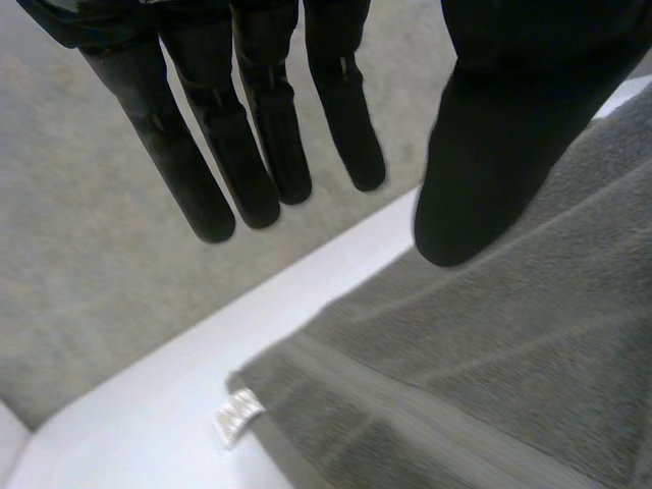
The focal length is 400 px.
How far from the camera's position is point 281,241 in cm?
71.0

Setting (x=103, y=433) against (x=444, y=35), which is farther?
(x=444, y=35)

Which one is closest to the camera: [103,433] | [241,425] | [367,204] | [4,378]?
[241,425]

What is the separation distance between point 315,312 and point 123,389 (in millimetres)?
305

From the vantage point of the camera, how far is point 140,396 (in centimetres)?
52.0

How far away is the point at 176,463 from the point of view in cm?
36.5

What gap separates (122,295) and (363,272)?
0.38 meters

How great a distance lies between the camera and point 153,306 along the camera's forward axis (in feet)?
2.11

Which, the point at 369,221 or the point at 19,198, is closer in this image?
the point at 19,198

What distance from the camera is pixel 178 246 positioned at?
645mm

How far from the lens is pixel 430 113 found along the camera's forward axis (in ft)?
2.60

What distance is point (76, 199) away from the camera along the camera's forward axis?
0.58 m

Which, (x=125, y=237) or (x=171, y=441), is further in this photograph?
(x=125, y=237)

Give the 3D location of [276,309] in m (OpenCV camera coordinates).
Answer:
(-0.073, 0.089, 0.581)

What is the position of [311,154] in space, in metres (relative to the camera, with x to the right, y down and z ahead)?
(-0.028, -0.166, 0.710)

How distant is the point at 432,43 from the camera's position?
2.527 feet

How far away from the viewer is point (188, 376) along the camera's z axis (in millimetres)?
514

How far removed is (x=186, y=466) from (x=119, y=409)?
0.22 meters

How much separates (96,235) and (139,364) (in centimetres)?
21.1

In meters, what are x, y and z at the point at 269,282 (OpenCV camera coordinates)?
(-0.099, 0.060, 0.691)

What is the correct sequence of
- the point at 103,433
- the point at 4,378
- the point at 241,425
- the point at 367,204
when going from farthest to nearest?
1. the point at 367,204
2. the point at 4,378
3. the point at 103,433
4. the point at 241,425

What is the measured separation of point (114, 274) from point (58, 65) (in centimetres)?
30.5

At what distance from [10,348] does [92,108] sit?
369 millimetres
